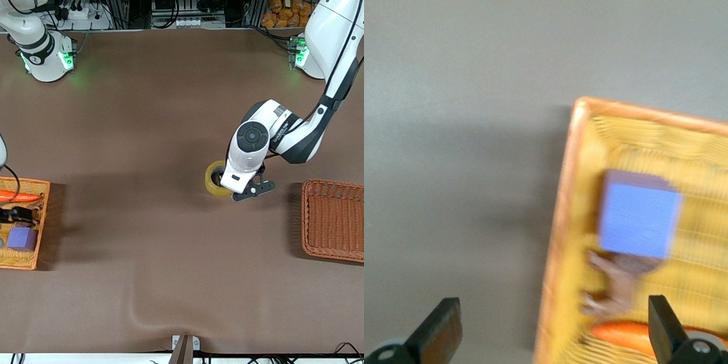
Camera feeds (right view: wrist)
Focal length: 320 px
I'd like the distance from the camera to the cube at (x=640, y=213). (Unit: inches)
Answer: 10.3 in
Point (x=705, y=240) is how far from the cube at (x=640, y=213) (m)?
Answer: 0.113 m
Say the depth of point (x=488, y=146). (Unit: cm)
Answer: 35.0 cm
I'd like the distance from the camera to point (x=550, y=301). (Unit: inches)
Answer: 11.3 in
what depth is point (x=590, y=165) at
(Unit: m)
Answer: 0.293 m
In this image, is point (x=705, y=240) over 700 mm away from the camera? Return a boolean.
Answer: false
